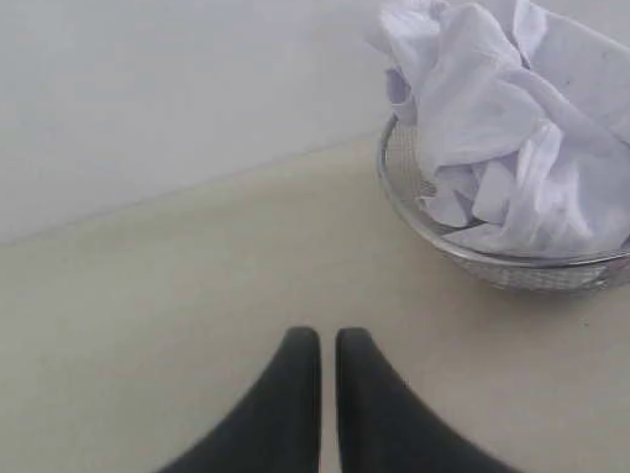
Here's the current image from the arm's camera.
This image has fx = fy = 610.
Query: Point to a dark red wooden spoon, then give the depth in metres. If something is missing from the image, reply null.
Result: null
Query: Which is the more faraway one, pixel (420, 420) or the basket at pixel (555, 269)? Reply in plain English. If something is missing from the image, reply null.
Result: Looks like the basket at pixel (555, 269).
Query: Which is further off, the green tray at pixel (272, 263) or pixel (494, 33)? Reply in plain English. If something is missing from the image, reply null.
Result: null
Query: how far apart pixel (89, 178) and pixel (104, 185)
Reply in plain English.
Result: 0.017 m
